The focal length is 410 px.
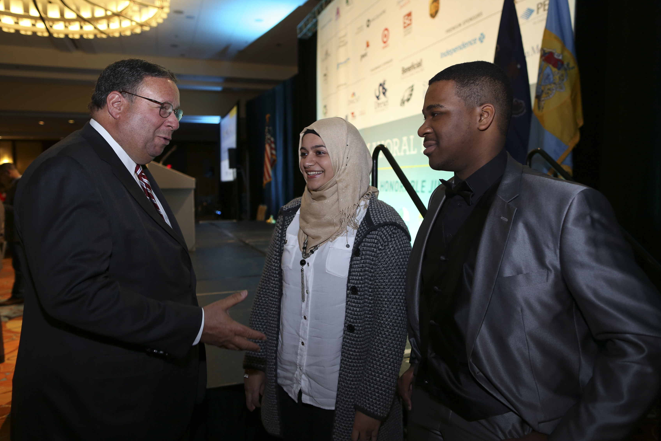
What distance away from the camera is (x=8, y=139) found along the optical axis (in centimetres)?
1773

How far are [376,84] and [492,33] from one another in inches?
75.9

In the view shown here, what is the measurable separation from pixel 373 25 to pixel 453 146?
14.8 feet

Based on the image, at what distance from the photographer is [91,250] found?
1.10 meters

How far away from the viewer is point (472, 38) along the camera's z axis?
11.9ft

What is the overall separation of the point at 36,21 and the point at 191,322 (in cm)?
826

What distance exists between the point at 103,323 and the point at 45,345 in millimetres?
237

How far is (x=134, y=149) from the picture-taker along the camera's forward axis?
1391 millimetres

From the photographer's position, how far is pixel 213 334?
51.0 inches

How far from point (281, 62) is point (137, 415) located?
1231cm

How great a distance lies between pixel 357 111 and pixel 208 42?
6.48m

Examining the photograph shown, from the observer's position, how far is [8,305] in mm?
5031

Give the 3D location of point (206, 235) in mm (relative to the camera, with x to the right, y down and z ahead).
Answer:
(-2371, 279, 7885)

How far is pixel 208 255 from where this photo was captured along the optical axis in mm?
5620

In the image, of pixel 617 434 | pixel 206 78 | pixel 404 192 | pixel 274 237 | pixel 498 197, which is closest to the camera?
pixel 617 434

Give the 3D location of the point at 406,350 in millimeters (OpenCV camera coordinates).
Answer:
(490, 841, 2682)

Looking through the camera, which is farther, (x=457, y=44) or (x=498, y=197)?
(x=457, y=44)

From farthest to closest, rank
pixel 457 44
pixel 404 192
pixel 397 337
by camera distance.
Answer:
pixel 404 192 → pixel 457 44 → pixel 397 337

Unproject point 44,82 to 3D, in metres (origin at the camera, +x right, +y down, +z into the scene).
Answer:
(-8.69, -4.18, 12.51)

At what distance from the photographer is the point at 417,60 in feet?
14.2

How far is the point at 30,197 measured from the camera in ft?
3.49

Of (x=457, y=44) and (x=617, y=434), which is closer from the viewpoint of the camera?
(x=617, y=434)
